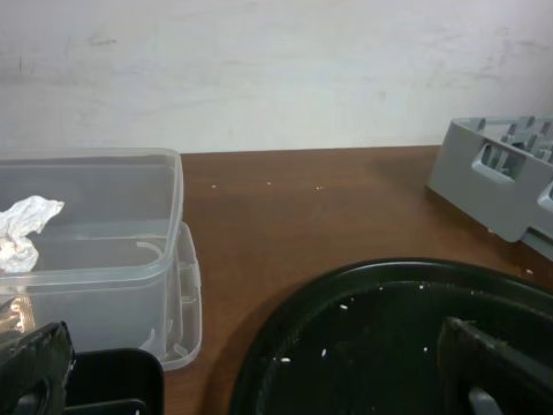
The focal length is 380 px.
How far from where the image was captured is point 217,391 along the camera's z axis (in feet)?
0.86

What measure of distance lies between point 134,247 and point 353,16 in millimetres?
471

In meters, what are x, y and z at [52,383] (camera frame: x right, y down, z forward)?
(-0.052, 0.041, 0.083)

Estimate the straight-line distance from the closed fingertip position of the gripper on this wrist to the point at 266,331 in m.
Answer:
0.21

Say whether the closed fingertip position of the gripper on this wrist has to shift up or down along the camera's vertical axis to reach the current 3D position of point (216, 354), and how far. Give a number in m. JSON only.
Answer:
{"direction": "down", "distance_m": 0.081}

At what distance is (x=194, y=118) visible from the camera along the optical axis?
0.59 m

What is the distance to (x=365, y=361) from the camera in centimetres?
29.4

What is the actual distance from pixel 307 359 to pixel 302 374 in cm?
1.4

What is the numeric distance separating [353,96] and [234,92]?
206 millimetres

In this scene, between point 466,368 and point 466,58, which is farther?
point 466,58

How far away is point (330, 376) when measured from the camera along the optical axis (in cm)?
27.8

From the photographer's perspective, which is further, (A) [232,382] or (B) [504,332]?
(B) [504,332]

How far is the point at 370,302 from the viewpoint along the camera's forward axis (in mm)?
347

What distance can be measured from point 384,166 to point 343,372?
0.42 meters

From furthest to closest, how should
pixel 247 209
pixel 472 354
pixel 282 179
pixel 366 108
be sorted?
pixel 366 108, pixel 282 179, pixel 247 209, pixel 472 354

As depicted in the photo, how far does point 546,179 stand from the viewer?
1.380 feet

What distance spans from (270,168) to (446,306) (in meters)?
0.33

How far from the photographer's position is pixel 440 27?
628 millimetres

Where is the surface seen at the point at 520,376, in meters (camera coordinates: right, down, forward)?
(0.044, 0.030, 0.069)

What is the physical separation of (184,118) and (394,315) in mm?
424

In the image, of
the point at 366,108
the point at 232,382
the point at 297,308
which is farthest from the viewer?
the point at 366,108

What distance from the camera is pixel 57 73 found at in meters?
0.50

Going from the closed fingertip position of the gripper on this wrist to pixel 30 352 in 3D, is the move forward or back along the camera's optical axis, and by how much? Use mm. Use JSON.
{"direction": "back", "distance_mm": 20}

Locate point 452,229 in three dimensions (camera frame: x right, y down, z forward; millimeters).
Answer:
(220, 28, 481)

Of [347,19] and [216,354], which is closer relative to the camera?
[216,354]

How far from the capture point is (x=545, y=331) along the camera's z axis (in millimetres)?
339

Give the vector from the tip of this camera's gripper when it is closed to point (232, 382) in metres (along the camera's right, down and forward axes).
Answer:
(-0.027, 0.093, 0.175)
